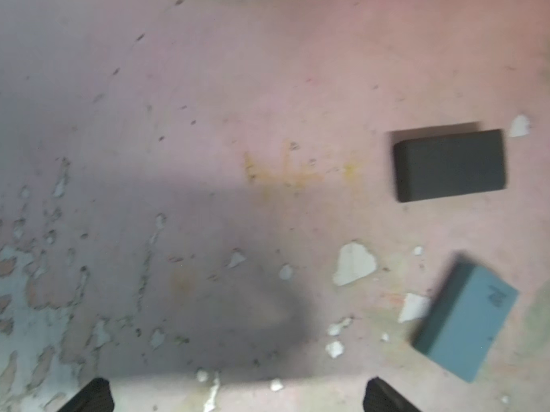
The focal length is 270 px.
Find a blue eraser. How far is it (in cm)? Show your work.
Position in the image: (470, 309)
Edge pixels: (441, 365), (491, 272)
Span in pixels = √((491 - 441)² + (365 - 272)²) = 106 px
Physical span ≈ 4.3 cm
Distance = focal length · physical span / span in pixels = 270 · 4.3 / 106 = 11.0 cm
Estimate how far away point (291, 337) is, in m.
0.120
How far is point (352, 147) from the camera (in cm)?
12.0
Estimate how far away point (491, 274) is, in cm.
11.5
